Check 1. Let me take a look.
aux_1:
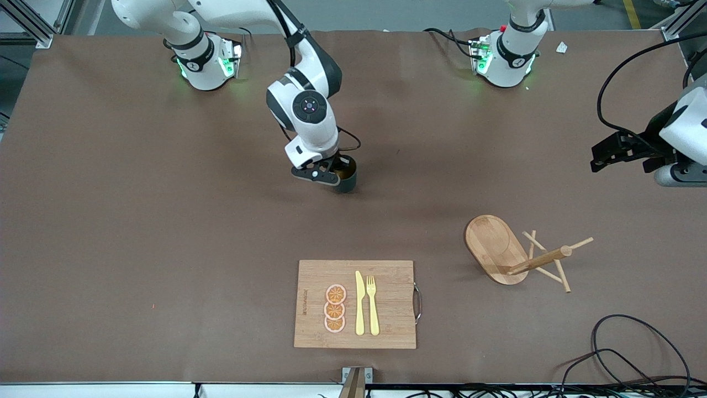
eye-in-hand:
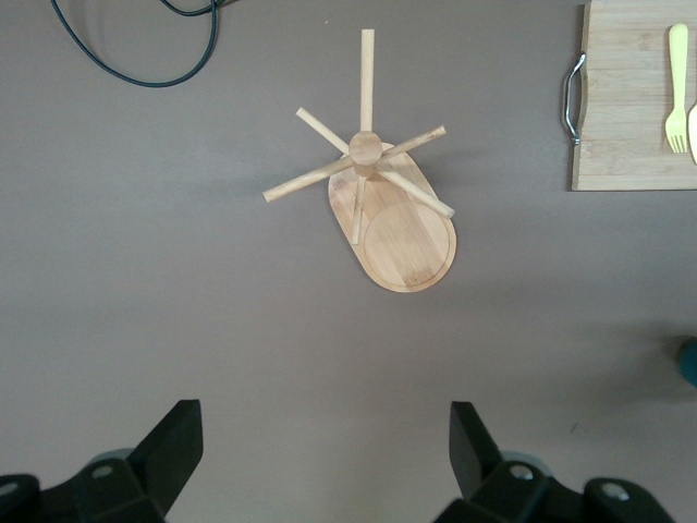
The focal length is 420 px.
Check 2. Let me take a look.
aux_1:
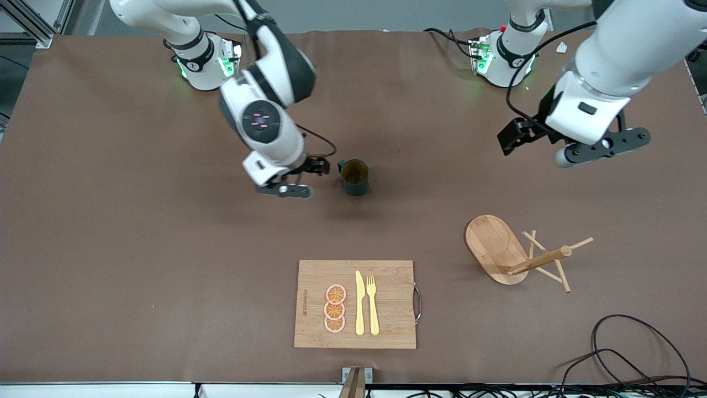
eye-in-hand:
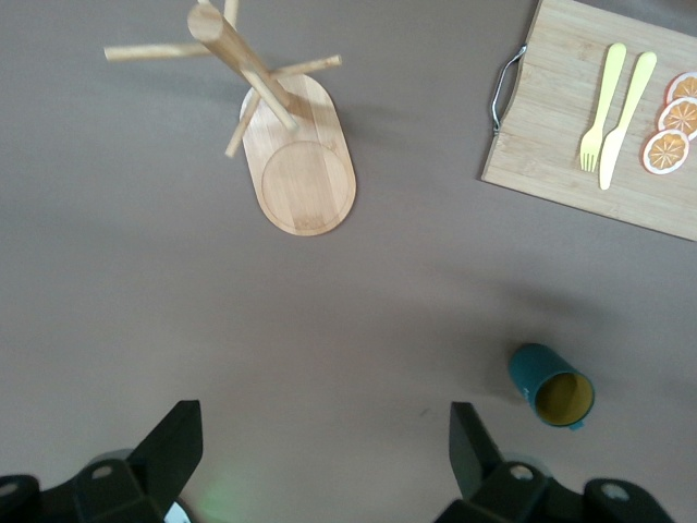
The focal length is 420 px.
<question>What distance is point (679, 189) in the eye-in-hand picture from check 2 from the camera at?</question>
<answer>About 22.4 inches from the camera.</answer>
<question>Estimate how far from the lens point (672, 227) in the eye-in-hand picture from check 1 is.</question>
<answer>About 23.3 inches.</answer>
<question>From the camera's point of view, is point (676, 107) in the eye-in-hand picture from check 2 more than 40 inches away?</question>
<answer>no</answer>
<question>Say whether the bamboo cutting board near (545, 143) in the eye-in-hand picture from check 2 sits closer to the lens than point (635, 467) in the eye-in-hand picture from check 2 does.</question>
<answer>yes</answer>
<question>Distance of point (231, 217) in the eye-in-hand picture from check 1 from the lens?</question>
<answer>23.6 inches from the camera.</answer>
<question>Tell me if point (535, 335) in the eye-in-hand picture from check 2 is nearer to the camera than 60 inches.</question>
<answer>yes</answer>
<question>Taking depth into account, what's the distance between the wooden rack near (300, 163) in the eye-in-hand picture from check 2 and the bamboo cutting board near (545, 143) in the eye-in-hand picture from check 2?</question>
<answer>Estimated: 12.9 inches.</answer>
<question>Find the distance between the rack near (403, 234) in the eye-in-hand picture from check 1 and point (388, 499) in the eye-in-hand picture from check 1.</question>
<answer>16.6 inches</answer>
